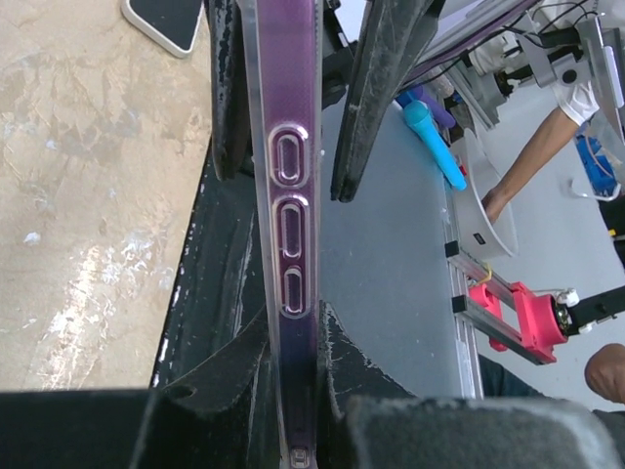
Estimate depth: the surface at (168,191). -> 384 mm
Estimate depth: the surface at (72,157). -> 329 mm
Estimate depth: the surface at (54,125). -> 326 mm
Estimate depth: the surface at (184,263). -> 368 mm
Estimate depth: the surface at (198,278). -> 373 mm
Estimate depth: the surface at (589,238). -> 2242 mm
